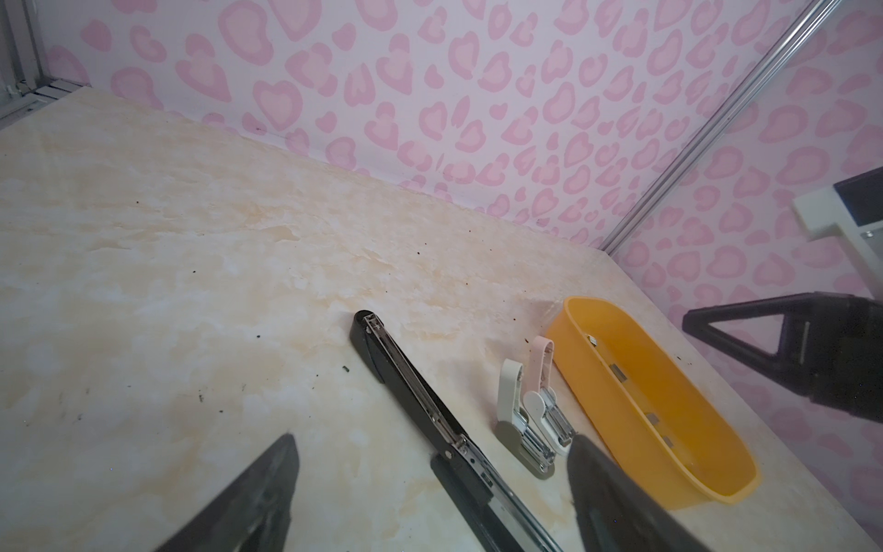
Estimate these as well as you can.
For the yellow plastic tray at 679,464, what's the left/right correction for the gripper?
9.3 in to the right
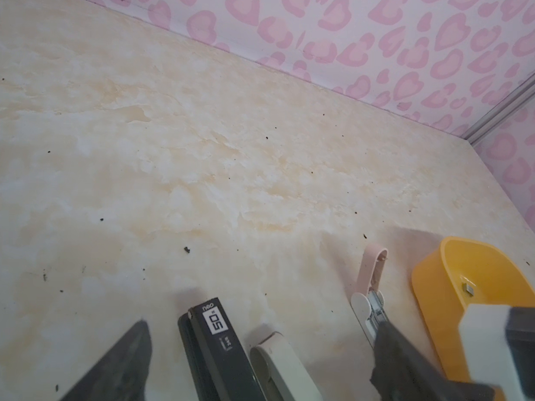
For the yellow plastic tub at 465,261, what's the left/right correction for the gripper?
11.9 in to the right
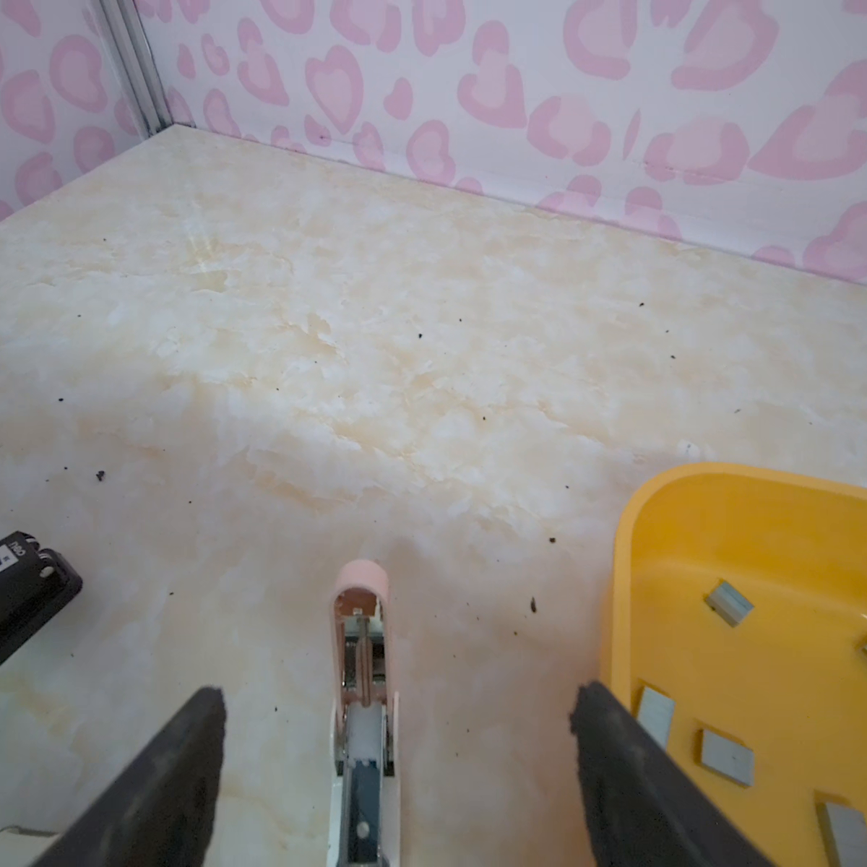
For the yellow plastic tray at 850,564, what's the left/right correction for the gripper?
8.1 in to the right
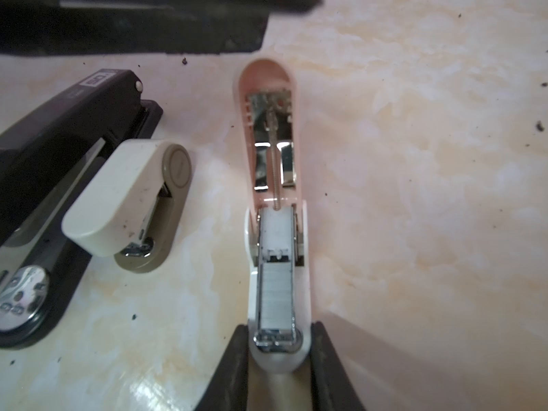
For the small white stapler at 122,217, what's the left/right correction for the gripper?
2.5 in to the left
